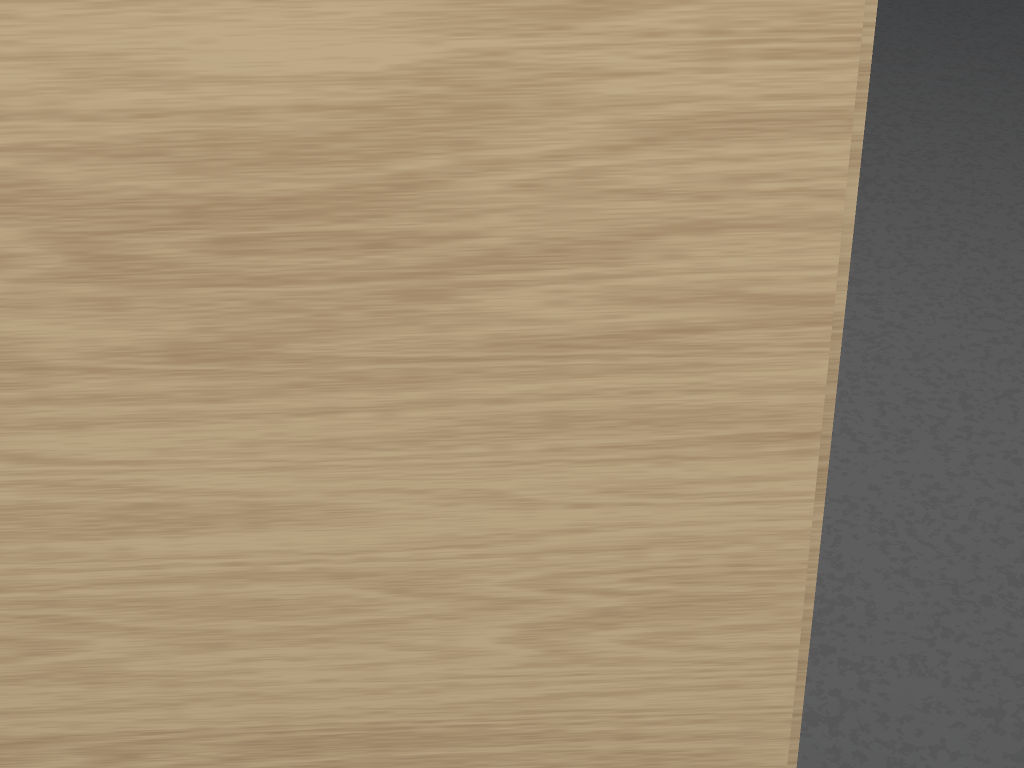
| pixel (847, 123) ↔ pixel (970, 163) distance (centimetres) | 137 |
| measured depth of pixel (847, 123) (centimetres) | 65 |
| pixel (258, 688) / pixel (933, 597) distance (centimetres) | 65 |
| larger camera distance pixel (970, 163) or pixel (933, 597) | pixel (970, 163) |
| line length pixel (206, 353) to pixel (602, 112) (centimetres) | 19 |
